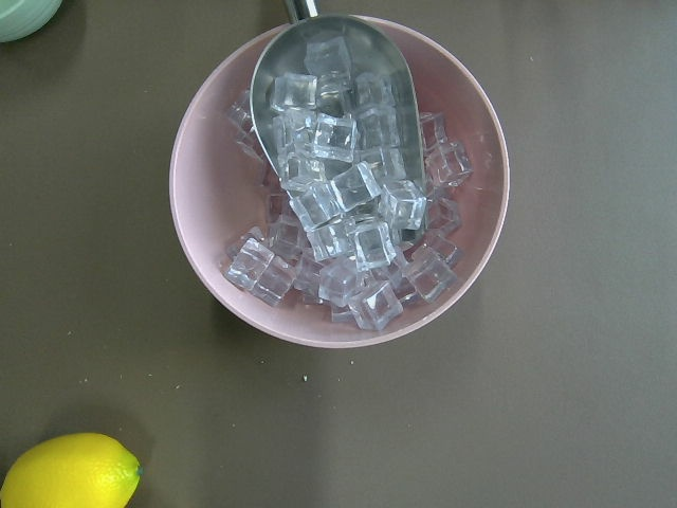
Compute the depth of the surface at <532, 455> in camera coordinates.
around 14.0 in
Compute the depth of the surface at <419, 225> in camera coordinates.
around 11.5 in
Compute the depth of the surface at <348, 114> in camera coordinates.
around 12.0 in
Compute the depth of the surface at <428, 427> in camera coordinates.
around 14.3 in
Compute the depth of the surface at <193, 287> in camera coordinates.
around 15.2 in
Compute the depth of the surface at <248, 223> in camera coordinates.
around 14.1 in
